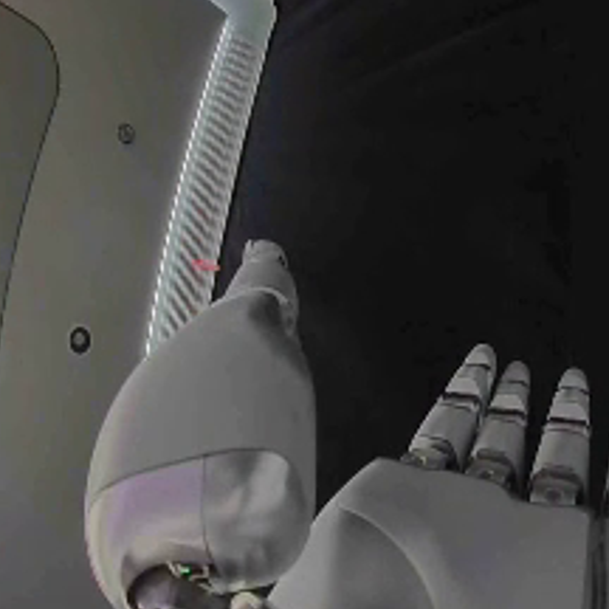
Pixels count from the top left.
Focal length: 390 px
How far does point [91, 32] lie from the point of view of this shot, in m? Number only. 1.15
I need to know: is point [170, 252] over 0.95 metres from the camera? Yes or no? Yes.
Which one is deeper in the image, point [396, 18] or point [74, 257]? point [74, 257]
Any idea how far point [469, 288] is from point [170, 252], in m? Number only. 1.08
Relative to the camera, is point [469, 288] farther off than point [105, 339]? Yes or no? No.
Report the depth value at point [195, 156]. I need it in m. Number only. 1.34
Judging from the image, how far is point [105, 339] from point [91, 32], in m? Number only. 0.88
